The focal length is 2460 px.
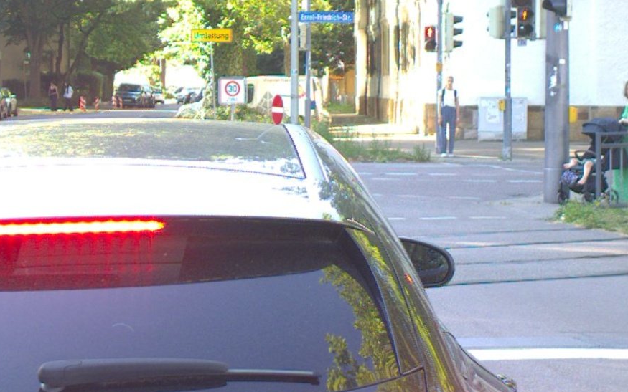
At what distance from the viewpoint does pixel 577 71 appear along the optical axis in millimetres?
58949

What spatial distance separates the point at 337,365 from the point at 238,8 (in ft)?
209

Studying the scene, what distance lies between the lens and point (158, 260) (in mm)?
4054

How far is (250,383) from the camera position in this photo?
377 cm

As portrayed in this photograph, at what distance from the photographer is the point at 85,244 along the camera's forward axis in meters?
4.00

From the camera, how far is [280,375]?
389 cm

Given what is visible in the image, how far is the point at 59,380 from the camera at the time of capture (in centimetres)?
381

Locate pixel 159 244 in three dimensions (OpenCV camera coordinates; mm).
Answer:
(-258, 82, 4113)

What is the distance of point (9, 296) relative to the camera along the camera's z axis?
4095 millimetres

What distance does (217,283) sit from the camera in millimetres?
4112

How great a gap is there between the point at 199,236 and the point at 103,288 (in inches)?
7.2

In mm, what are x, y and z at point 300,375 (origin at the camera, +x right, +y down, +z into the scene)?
(-22, 282, 3896)

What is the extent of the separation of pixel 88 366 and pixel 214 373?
8.3 inches

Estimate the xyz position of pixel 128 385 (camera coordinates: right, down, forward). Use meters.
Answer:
(-0.29, 0.30, 3.88)

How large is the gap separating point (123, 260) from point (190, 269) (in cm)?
14

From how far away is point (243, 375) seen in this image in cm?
387

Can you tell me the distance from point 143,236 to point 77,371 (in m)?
0.39
